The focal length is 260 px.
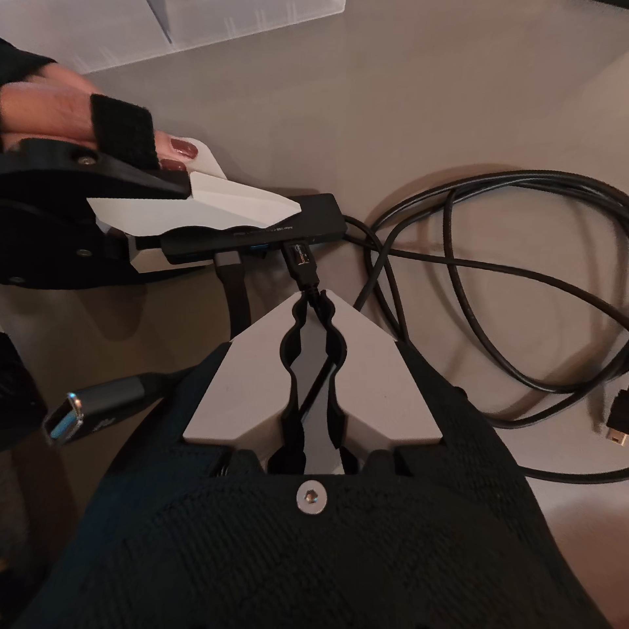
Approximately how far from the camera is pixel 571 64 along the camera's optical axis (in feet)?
0.619

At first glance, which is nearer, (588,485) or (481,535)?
(481,535)

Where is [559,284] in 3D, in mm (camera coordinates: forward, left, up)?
(168, -156, 19)

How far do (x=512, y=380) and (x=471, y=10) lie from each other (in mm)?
271

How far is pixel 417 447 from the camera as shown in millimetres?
63

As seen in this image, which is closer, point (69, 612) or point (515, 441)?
point (69, 612)

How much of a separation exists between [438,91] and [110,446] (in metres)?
0.336

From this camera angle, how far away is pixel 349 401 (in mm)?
73

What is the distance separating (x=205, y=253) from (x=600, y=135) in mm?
275

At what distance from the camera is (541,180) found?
17.3cm

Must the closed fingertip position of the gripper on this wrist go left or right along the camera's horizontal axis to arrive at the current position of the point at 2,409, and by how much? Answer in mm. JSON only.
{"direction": "left", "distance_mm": 114}

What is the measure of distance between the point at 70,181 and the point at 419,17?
26.2 centimetres

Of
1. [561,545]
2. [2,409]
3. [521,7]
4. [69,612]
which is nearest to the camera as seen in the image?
[69,612]

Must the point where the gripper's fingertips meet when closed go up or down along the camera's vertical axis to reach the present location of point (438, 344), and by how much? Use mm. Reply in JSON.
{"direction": "down", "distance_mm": 33}

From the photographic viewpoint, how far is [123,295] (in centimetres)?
18.6

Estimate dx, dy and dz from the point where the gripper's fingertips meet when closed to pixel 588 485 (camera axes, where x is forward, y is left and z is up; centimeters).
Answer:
(0.6, -16.6, -11.7)

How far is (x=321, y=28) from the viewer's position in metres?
0.201

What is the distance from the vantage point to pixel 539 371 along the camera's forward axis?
0.168 meters

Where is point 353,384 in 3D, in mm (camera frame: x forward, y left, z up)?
(79, -12, -21)

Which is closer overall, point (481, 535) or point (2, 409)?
point (481, 535)

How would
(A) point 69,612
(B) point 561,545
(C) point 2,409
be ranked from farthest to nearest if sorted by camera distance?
(B) point 561,545, (C) point 2,409, (A) point 69,612

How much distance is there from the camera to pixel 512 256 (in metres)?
0.177

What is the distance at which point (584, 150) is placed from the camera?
0.182 m

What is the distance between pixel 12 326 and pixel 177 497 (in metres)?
0.234

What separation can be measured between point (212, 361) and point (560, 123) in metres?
0.272

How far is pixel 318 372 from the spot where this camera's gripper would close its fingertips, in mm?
56

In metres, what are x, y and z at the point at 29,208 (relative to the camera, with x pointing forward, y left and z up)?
(0.103, 0.111, 0.041)
